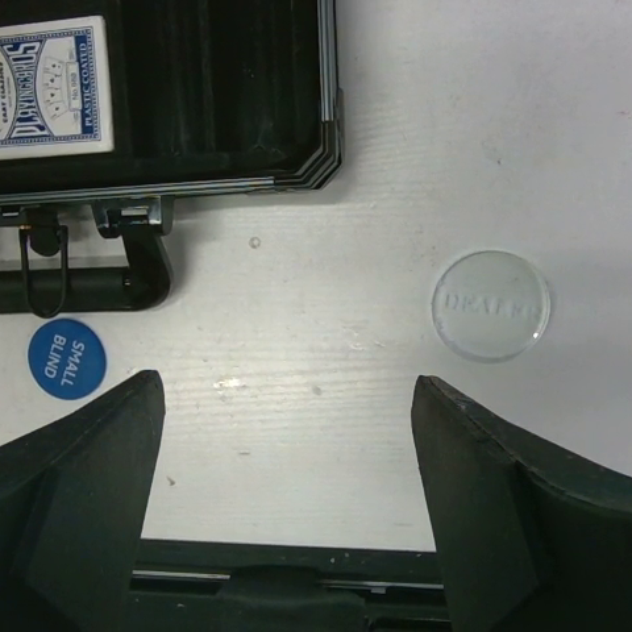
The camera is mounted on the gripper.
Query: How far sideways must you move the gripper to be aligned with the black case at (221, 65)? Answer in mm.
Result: left: 33 mm
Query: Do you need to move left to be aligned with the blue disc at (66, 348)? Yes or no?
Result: yes
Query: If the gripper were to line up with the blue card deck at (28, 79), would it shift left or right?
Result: left
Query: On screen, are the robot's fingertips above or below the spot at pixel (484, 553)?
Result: above
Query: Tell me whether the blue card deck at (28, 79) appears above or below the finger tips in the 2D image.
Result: above
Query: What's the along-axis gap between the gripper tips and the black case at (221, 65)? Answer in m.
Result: 0.189 m
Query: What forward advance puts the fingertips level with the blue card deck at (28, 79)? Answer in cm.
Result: 19.8 cm
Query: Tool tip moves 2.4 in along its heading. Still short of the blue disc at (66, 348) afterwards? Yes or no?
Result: yes
